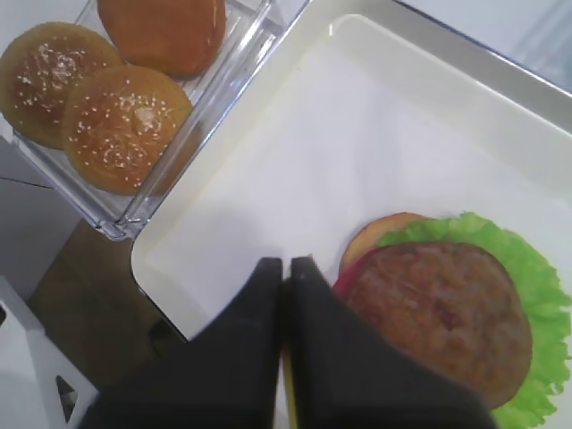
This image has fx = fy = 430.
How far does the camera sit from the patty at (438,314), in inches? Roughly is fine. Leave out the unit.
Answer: 8
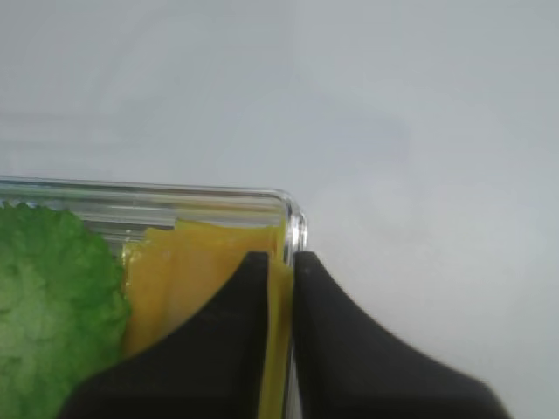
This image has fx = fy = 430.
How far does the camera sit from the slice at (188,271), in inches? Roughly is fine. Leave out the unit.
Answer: 7
